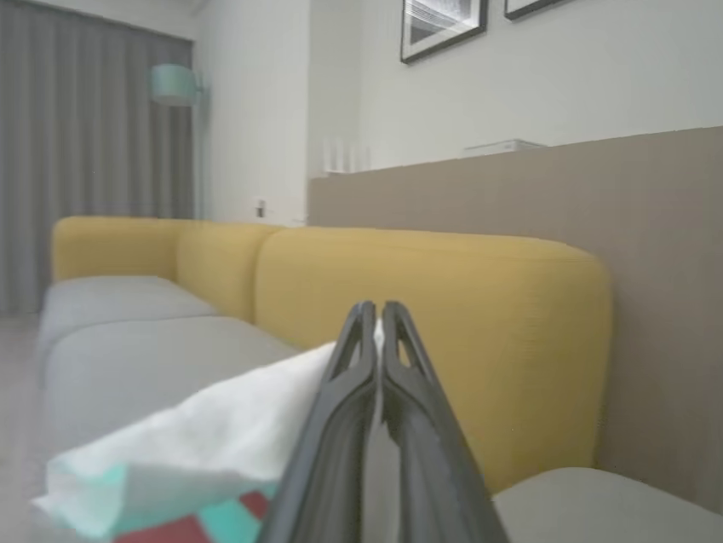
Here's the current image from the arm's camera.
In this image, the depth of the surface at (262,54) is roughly 7 feet.
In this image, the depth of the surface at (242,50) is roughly 8 feet.
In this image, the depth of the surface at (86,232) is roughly 8 feet.
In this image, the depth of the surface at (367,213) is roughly 5 feet.
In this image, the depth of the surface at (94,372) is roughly 3 feet.
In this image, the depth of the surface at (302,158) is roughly 6 feet.
